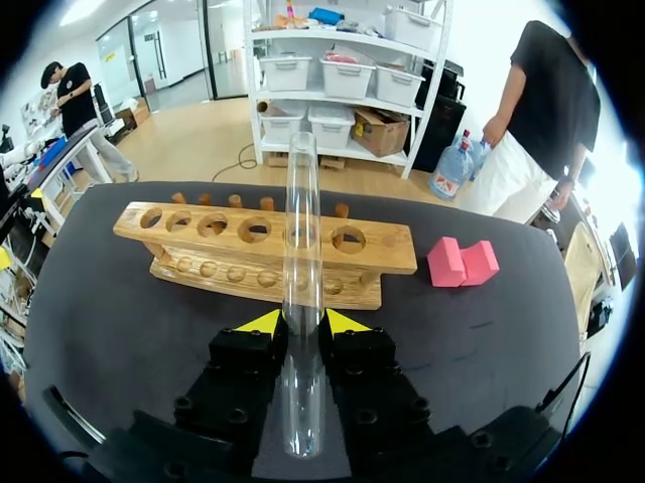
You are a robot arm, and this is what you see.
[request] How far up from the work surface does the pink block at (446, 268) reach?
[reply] 3.9 centimetres.
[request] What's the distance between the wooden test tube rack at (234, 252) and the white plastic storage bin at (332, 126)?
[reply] 135.1 centimetres.
